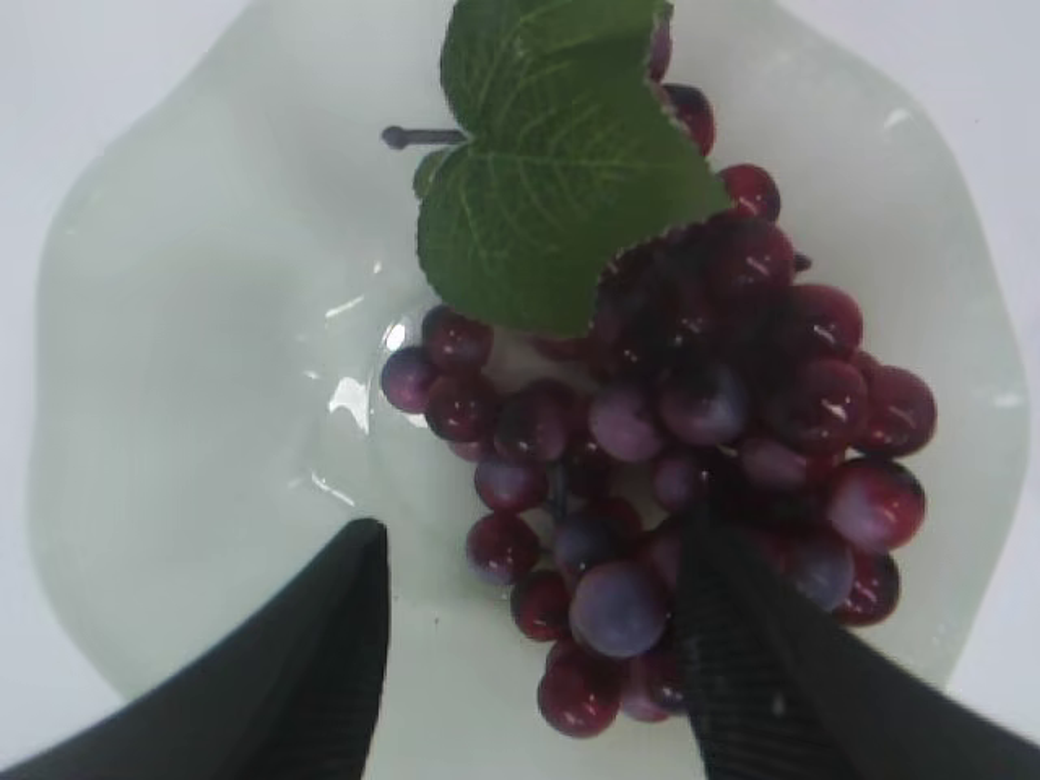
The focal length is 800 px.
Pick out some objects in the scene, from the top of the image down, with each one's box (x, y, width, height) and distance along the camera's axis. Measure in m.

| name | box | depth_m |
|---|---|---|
| white bowl | [31, 0, 996, 778] | 0.198 |
| red grape bunch | [382, 164, 554, 574] | 0.159 |

